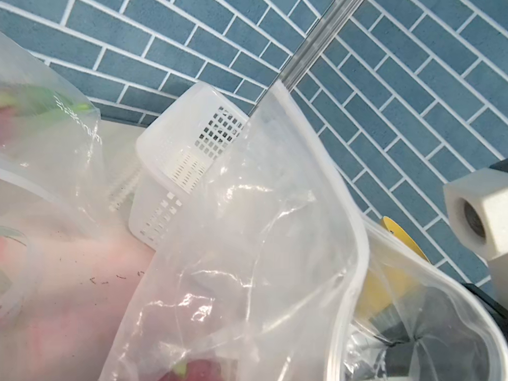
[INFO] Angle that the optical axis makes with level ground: 22 deg
